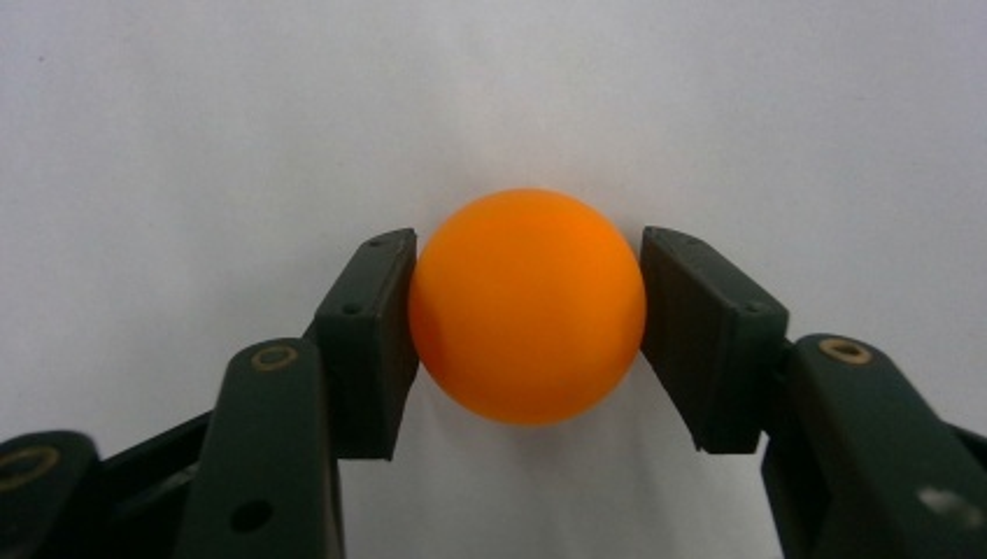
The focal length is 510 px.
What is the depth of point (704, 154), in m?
0.11
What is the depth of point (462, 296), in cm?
7.6
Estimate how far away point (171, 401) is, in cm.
11.3
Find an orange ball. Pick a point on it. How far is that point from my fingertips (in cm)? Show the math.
Where the fingertips would meet: at (532, 308), depth ≈ 11.2 cm
Orange ball: at (529, 306), depth ≈ 7.4 cm
Forward = object depth - fingertip depth = 7.4 - 11.2 = -3.8 cm
Right of the fingertips ≈ -0.3 cm
Down from the fingertips ≈ -0.3 cm
Total distance = √(forward² + right² + down²) = √((-3.8)² + (-0.3)² + (-0.3)²) = 3.8 cm
